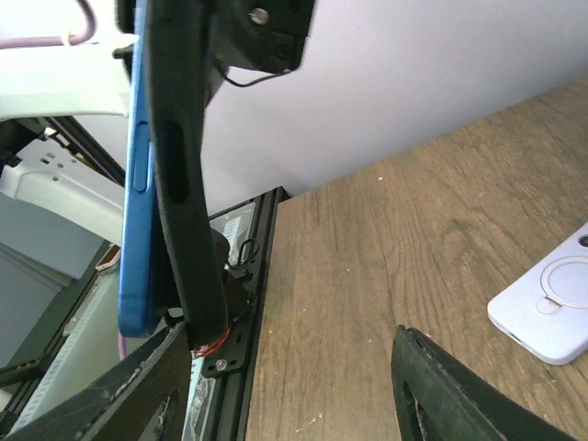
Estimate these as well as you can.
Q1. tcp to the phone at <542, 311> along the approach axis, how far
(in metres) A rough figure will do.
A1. 0.18

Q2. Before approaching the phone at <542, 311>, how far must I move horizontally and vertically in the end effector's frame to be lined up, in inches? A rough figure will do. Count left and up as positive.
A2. (-9, -5)

